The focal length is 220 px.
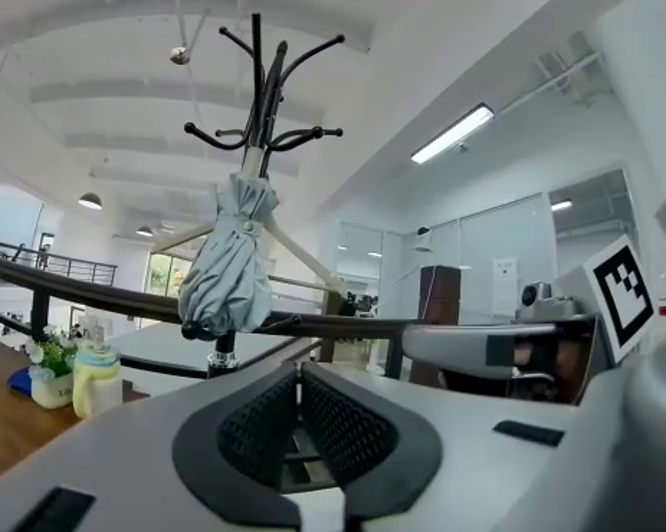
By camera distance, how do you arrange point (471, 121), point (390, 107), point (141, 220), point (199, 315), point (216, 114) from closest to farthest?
point (199, 315), point (390, 107), point (471, 121), point (216, 114), point (141, 220)

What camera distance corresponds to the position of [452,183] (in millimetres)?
2835

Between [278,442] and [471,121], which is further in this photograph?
[471,121]

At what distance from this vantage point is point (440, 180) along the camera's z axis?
2999mm

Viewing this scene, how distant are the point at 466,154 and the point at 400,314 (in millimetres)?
2701

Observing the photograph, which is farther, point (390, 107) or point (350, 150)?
point (350, 150)

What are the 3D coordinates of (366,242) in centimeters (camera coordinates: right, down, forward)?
(59.9, -42.5, 392.4)

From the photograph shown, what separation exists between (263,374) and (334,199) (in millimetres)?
2579

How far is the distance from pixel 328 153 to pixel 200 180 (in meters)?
3.236

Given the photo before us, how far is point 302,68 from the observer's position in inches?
82.59

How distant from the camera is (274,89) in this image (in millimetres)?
378

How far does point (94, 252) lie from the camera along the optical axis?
3760 millimetres

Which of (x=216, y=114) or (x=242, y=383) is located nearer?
(x=242, y=383)

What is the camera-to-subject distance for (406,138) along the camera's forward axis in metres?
1.374

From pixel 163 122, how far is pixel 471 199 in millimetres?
4808

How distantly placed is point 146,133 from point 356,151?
3696 millimetres

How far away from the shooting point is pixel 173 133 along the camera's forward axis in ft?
8.980

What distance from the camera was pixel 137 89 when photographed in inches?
69.85

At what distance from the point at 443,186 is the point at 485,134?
1.046m

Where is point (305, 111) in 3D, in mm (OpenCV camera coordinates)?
(-344, -2338, 2845)

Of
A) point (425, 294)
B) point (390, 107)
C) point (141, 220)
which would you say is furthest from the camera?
point (141, 220)

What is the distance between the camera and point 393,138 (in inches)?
54.44

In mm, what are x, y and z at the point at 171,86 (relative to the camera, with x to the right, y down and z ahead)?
(-2126, -2522, 1957)
